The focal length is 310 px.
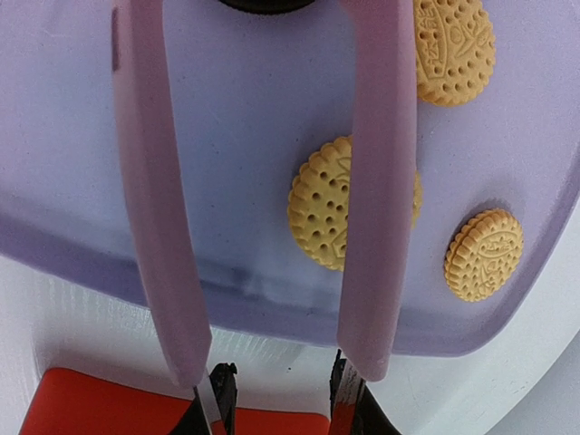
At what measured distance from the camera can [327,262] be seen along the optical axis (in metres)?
0.107

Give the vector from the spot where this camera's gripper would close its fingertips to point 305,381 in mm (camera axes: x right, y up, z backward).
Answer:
(13, -36, -59)

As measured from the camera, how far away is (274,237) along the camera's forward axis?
0.111 meters

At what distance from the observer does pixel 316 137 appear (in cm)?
9.9

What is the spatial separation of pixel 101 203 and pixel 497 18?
0.170 meters

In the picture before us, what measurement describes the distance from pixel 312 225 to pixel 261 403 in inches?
4.66

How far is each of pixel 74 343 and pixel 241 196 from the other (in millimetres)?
110

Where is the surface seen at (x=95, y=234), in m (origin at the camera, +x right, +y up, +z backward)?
(-0.068, -0.006, -0.099)

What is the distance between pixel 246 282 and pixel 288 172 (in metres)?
0.045

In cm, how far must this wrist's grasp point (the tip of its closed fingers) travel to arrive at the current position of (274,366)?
5.4

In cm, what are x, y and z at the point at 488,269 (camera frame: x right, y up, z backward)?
(10.0, -2.5, -12.8)

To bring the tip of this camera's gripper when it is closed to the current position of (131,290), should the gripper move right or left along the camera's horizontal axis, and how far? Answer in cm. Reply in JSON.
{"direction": "left", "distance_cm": 5.4}

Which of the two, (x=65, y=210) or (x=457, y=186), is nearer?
(x=65, y=210)

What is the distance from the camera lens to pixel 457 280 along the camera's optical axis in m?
0.126

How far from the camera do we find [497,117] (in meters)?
0.108

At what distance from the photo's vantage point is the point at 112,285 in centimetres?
9.9

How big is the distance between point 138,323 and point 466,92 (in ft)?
0.515

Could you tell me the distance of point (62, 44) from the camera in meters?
0.071

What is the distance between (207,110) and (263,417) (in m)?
0.161

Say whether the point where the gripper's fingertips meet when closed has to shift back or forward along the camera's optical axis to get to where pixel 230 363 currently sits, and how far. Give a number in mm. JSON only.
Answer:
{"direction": "forward", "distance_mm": 44}

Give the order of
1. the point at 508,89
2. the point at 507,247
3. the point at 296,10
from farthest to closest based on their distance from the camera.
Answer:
the point at 507,247 > the point at 508,89 > the point at 296,10

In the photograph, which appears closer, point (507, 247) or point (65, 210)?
point (65, 210)

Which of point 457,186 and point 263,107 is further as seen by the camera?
point 457,186

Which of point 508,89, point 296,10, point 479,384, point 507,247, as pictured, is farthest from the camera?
point 479,384

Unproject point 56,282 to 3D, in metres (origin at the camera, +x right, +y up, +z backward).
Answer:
(-0.095, -0.027, -0.105)

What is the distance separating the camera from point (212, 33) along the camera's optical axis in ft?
0.264

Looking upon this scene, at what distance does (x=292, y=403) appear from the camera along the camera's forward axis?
15.9 centimetres
